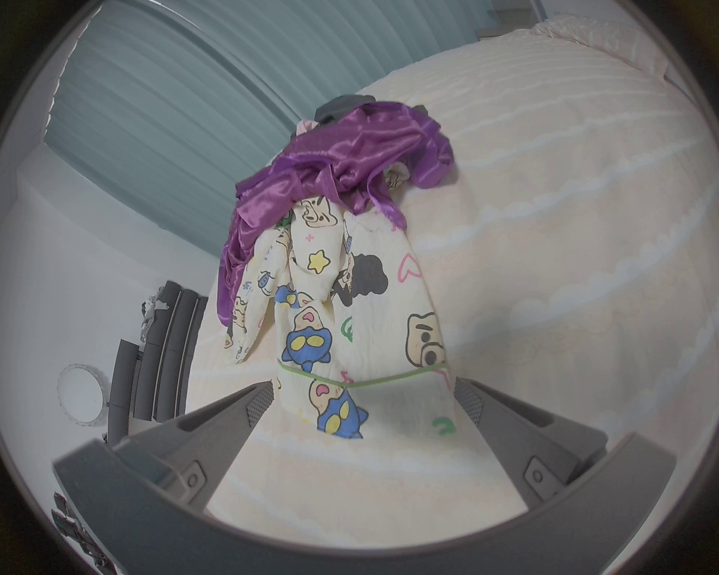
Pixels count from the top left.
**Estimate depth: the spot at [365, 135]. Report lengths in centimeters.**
16.0 cm

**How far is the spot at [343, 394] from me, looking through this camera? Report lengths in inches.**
4.8 in

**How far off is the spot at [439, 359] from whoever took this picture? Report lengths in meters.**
0.106 m

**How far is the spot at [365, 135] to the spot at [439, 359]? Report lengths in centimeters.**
20.4 cm

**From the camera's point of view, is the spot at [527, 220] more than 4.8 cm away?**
yep

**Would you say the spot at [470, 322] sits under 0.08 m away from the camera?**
nope

